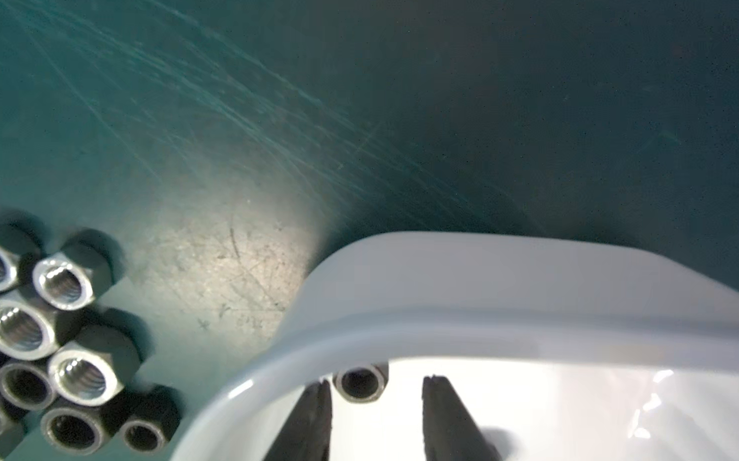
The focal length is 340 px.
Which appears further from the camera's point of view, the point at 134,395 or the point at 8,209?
the point at 134,395

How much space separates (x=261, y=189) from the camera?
0.353 feet

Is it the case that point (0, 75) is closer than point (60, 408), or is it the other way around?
point (0, 75)

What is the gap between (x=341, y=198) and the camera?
109 mm

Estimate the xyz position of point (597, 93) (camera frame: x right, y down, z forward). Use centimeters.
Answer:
(6.7, -3.8, 9.9)

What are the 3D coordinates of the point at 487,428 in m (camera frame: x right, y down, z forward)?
(0.046, 0.072, 0.133)

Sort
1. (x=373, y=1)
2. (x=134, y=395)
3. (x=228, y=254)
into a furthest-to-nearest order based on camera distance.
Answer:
1. (x=134, y=395)
2. (x=228, y=254)
3. (x=373, y=1)

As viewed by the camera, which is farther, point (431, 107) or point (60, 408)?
point (60, 408)

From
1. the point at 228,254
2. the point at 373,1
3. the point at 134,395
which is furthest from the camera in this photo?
the point at 134,395

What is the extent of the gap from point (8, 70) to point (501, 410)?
0.193 meters

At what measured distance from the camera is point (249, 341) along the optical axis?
126mm

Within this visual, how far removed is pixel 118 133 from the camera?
102 millimetres

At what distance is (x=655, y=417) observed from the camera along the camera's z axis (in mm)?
130

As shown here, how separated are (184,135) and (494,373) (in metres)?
0.130

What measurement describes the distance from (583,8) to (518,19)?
0.059 ft

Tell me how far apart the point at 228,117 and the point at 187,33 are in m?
0.023

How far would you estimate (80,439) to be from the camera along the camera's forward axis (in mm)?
128

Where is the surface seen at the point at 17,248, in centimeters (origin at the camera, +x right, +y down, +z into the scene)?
(-11.5, 0.5, 10.9)

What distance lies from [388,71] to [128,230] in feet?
0.322

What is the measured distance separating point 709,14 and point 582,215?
0.060 meters

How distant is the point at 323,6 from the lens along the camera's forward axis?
0.092 m

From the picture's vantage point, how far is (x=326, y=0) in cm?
9.1

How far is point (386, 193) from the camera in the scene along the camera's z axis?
108 millimetres
